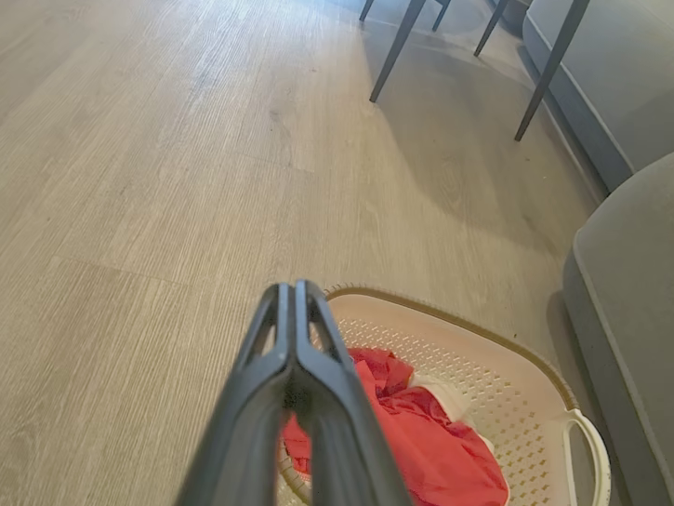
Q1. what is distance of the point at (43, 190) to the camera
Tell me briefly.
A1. The point at (43, 190) sits about 0.638 meters away.

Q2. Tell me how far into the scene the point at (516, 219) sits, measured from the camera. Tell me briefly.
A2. Somewhere near 0.942 meters.

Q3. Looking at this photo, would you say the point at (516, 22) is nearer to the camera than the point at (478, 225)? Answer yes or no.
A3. No.

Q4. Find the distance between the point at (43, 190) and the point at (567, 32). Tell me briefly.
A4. Around 1.129 meters.

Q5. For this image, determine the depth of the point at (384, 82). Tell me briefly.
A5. Maybe 1.065 meters.

